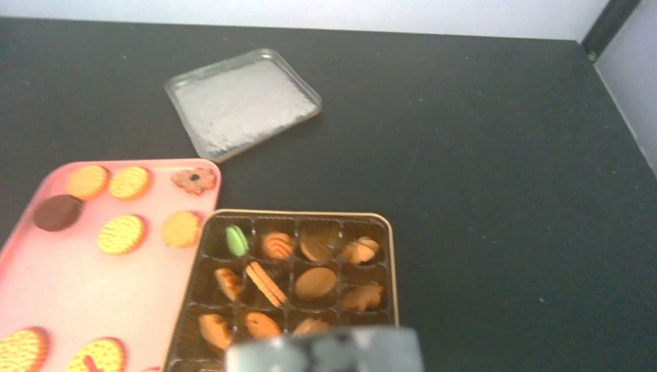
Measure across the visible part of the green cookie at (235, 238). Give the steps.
True span ≈ 3.2 cm
Edges: (230, 225), (241, 255)
Apparent span = sqrt((241 - 230)^2 + (255 - 225)^2) = 32 px
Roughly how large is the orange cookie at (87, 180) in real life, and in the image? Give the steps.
True span ≈ 4.6 cm
Edges: (80, 199), (94, 165)
Apparent span = sqrt((94 - 80)^2 + (199 - 165)^2) = 37 px
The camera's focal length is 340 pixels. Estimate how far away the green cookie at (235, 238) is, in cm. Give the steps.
Distance from the camera = focal length * true span / apparent span = 340 * 3.2 / 32 = 34.0 cm
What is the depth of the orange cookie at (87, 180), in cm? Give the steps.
Distance from the camera = focal length * true span / apparent span = 340 * 4.6 / 37 = 42.3 cm
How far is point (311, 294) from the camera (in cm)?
29.5
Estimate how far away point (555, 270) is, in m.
0.339
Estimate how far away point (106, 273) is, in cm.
34.7
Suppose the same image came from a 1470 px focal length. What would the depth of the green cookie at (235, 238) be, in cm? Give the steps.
Distance from the camera = focal length * true span / apparent span = 1470 * 3.2 / 32 = 147.0 cm
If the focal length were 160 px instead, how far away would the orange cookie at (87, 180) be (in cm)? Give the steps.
Distance from the camera = focal length * true span / apparent span = 160 * 4.6 / 37 = 19.9 cm
